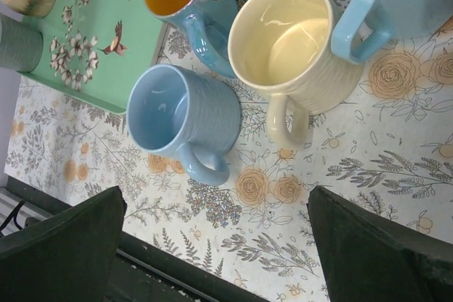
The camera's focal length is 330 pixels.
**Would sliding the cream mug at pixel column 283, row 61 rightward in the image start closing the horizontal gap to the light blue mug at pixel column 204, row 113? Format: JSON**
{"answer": "no"}

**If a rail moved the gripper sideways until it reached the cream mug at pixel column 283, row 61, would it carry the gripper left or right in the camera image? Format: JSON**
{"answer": "right"}

